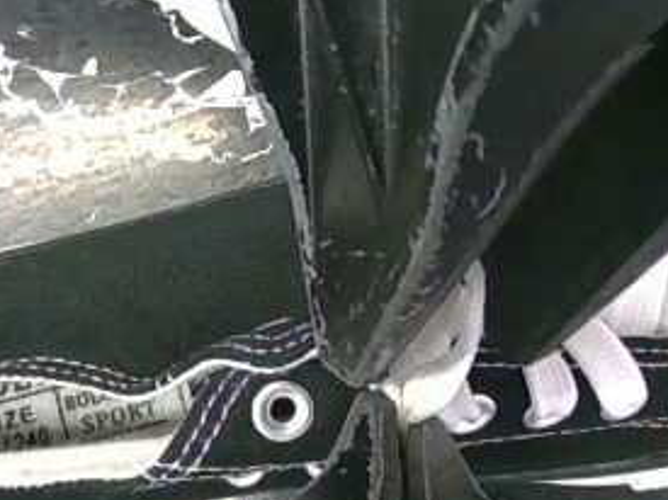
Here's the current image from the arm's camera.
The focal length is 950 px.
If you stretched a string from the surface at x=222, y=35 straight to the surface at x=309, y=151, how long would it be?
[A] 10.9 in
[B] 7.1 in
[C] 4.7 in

C

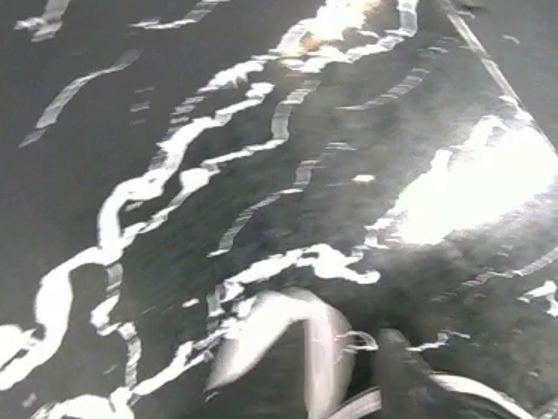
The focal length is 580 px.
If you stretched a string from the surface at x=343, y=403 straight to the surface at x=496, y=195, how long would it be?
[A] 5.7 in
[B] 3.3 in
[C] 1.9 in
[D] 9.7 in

B

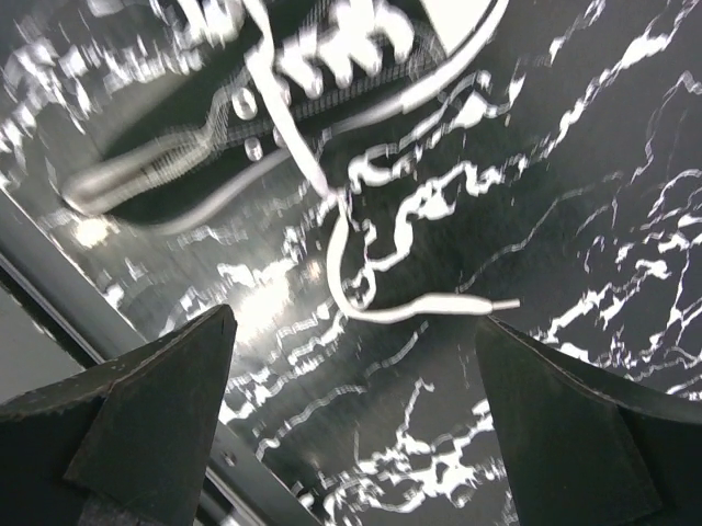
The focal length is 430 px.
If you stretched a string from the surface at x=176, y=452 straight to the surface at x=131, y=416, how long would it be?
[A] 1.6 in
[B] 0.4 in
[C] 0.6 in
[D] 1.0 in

D

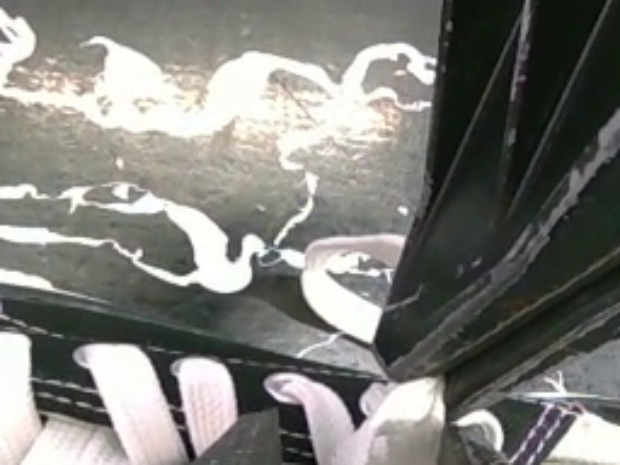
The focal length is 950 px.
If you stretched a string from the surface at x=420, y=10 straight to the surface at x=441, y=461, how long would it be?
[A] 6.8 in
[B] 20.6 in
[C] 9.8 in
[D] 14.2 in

A

